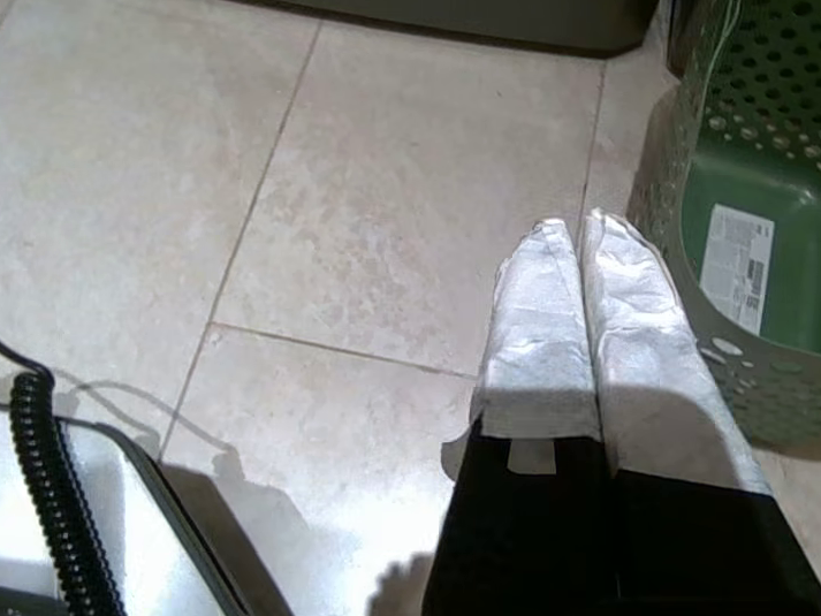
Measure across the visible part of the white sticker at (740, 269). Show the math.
Actual size ≈ 7.2 cm
Edges: (703, 264), (767, 274)
Size in pixels = sqrt((767 - 703)^2 + (274 - 264)^2) = 65 px
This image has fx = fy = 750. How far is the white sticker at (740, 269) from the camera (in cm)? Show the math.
Distance = focal length * actual size / size in pixels = 750 * 7.2 / 65 = 83.1 cm
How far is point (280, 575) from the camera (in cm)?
62.3
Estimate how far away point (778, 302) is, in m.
0.794
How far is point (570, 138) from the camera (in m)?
0.834
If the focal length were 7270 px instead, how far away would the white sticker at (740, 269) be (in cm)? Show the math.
Distance = focal length * actual size / size in pixels = 7270 * 7.2 / 65 = 805.3 cm
